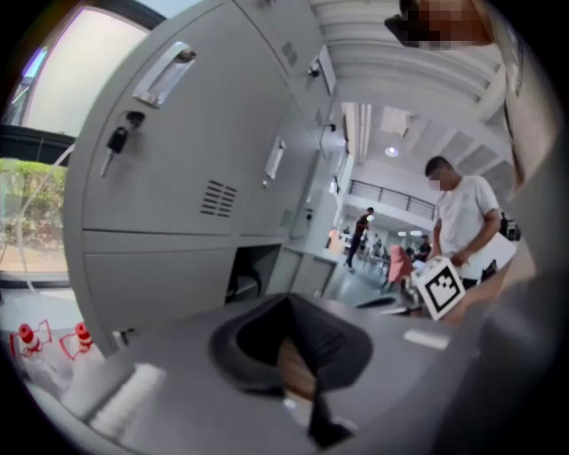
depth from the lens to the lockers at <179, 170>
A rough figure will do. Depth: 15 cm.
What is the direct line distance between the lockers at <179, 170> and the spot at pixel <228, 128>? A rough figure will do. Somewhere around 11 cm.
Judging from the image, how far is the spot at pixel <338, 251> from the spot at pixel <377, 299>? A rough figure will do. approx 479 cm
